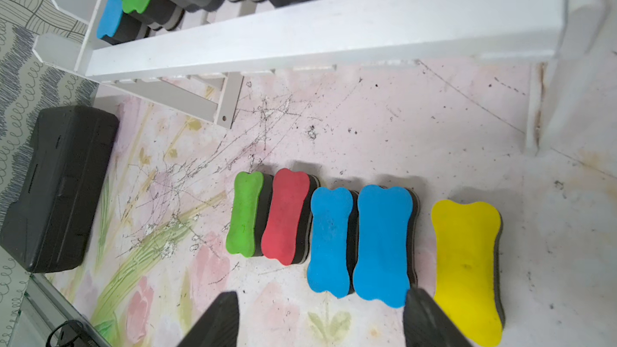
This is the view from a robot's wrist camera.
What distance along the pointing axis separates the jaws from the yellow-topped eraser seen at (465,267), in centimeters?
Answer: The yellow-topped eraser seen at (465,267) is 5.6 cm ahead.
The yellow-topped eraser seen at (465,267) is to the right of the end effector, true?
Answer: yes
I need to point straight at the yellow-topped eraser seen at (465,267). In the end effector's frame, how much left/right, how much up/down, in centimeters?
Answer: To line the gripper up with the yellow-topped eraser seen at (465,267) in its own frame, it should move 8.3 cm right and 4.7 cm down.
